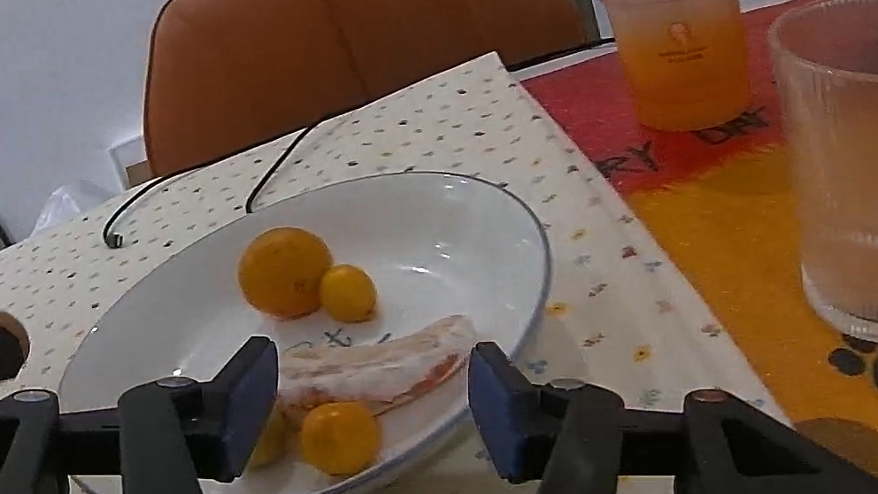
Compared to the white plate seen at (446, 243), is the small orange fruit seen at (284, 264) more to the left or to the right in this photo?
Left.

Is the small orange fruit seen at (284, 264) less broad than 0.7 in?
No.

